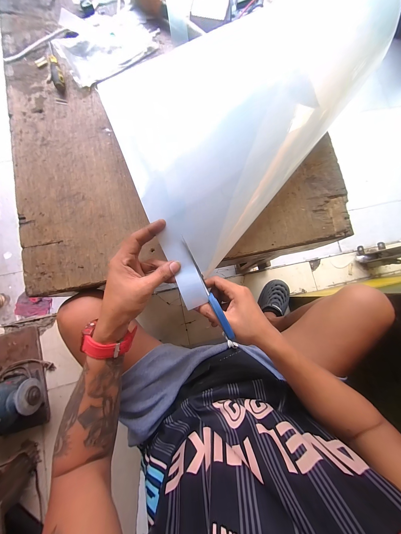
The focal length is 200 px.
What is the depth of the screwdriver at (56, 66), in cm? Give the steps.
Opposite edges: (49, 41), (62, 95)
Real size across the line of sight ≈ 10.9 cm
Apparent size = sqrt((62 - 49)^2 + (95 - 41)^2) = 56 px
Distance from the camera = focal length * real size / apparent size = 200 * 10.9 / 56 = 38.9 cm
